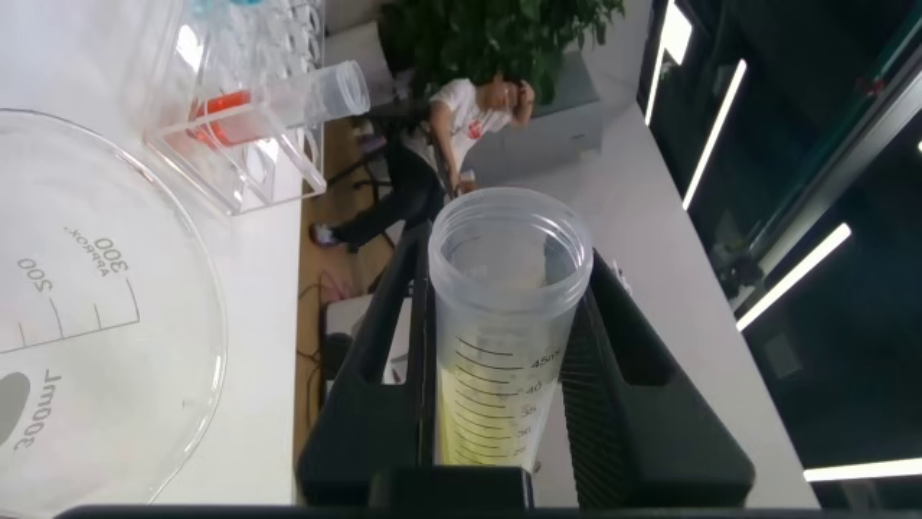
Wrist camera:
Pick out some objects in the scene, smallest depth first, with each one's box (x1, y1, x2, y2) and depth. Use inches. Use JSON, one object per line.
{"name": "green potted plant", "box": [379, 0, 624, 102], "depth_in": 104.5}
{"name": "gray cabinet", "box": [462, 52, 602, 186], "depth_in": 132.7}

